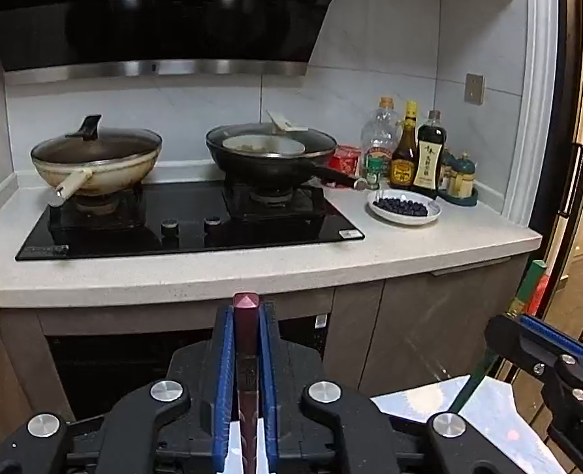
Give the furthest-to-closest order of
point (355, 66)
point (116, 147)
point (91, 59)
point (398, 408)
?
point (355, 66), point (91, 59), point (116, 147), point (398, 408)

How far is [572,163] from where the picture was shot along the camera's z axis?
91.4 cm

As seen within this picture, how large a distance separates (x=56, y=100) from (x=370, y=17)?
102.3cm

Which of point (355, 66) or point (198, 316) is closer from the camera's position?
point (198, 316)

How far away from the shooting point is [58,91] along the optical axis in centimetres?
96.2

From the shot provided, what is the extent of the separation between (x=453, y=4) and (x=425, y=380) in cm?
122.5

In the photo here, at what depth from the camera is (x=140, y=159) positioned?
81.0cm

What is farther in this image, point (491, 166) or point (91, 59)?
point (491, 166)

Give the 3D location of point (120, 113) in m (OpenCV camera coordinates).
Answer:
(-0.493, -0.356, 1.053)

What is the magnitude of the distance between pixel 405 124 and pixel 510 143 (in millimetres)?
337

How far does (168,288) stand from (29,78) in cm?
75.8

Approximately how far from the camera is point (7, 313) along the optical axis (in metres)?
0.609

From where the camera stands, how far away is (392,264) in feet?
2.694

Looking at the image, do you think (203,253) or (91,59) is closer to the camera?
(203,253)

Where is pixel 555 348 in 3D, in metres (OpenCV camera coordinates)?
(0.115, 0.049, 0.141)

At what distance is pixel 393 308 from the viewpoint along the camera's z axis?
89.6 cm

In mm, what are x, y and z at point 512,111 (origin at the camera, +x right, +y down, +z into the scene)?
(656, -349, 1010)

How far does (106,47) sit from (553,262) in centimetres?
136.4

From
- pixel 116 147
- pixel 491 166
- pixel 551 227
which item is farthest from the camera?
pixel 491 166

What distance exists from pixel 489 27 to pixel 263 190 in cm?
87.4

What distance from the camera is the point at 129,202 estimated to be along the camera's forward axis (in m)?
0.945

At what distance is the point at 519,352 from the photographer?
0.499 ft

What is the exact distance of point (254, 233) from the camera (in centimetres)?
87.5
